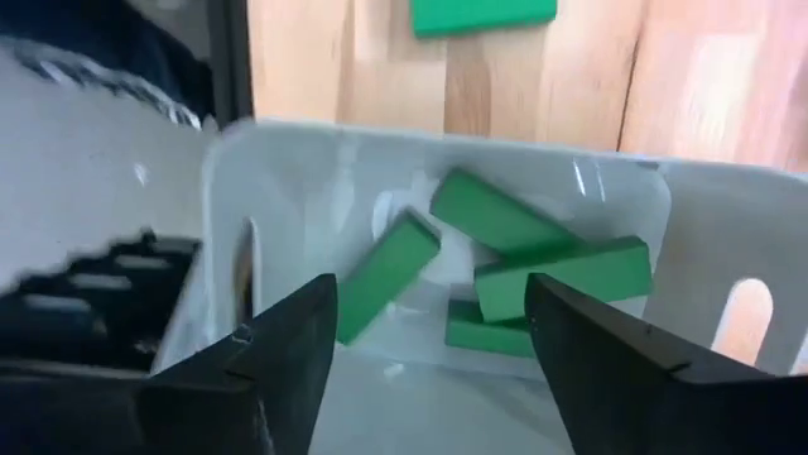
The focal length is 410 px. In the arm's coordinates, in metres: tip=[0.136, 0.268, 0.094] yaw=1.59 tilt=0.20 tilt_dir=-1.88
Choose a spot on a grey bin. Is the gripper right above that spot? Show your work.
Grey bin: pixel (227, 164)
Where the gripper would land: (461, 211)
Error right in the picture ≈ -0.075 m
Error up in the picture ≈ 0.028 m
Picture right, in the arm's axes = (cos(yaw), sin(yaw)) = (cos(1.59), sin(1.59)) = (-0.019, 1.000)
Picture up, in the arm's axes = (-sin(yaw), cos(yaw)) = (-1.000, -0.019)
Move = error right × picture right + error up × picture up = -0.075 × (-0.019, 1.000) + 0.028 × (-1.000, -0.019) = (-0.027, -0.076) m
Target = tip + move = (0.136, 0.268) + (-0.027, -0.076) = (0.109, 0.192) m
Length of the move = √((-0.027)² + (-0.076)²) = 0.081 m
Lined up (within 0.02 m)? 0.081 ≥ 0.02, so no
